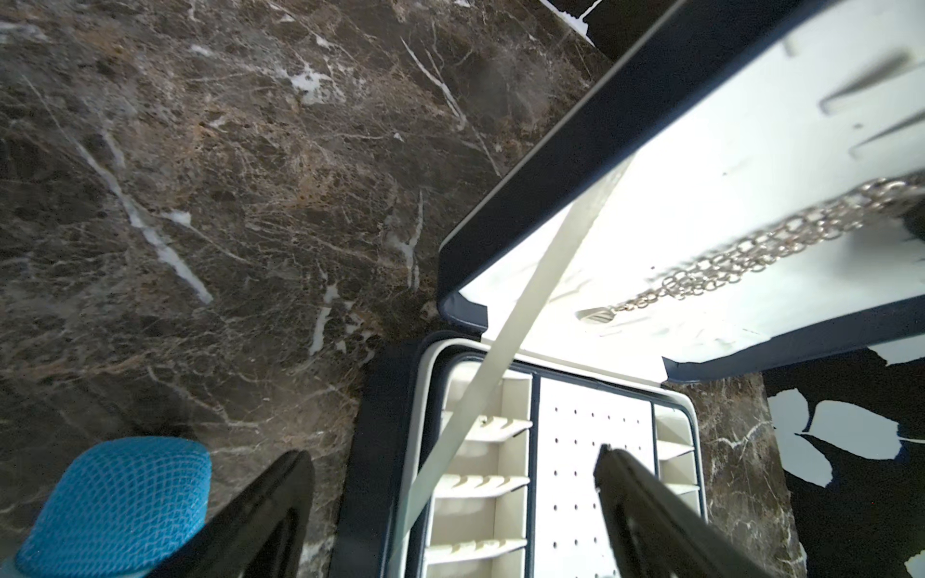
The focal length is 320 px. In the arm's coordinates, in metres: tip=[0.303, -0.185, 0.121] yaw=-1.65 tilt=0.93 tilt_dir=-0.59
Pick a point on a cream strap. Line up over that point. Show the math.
Cream strap: pixel (525, 311)
Where the gripper would land: (386, 440)
Error right in the image ≈ 0.008 m
Error up in the image ≈ 0.040 m
Image right, in the arm's axes = (cos(yaw), sin(yaw)) = (cos(-1.65), sin(-1.65)) = (-0.079, -0.997)
Image up, in the arm's axes = (-sin(yaw), cos(yaw)) = (0.997, -0.079)
Move = error right × image right + error up × image up = 0.008 × (-0.079, -0.997) + 0.040 × (0.997, -0.079) = (0.039, -0.011) m
New position = tip + move = (0.303, -0.185) + (0.039, -0.011) = (0.342, -0.196) m
Distance to move = √(0.039² + (-0.011)²) = 0.041 m
Lined up to begin with (within 0.02 m)? 0.041 ≥ 0.02, so no
